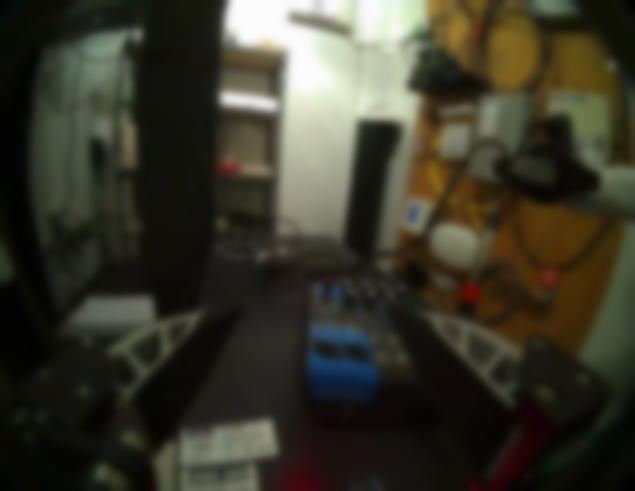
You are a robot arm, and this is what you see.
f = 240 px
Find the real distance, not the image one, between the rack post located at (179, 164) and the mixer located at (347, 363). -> 478 mm.
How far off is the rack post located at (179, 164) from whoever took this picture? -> 455 mm.
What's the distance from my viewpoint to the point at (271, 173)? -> 1534 mm.
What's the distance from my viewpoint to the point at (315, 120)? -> 1747 mm.
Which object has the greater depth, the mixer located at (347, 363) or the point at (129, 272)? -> The point at (129, 272).
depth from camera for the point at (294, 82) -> 1612 mm.
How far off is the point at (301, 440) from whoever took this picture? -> 163 mm.
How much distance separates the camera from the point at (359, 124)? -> 1726 mm.
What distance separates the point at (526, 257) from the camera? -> 907 mm.
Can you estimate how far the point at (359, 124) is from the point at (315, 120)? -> 325 mm.
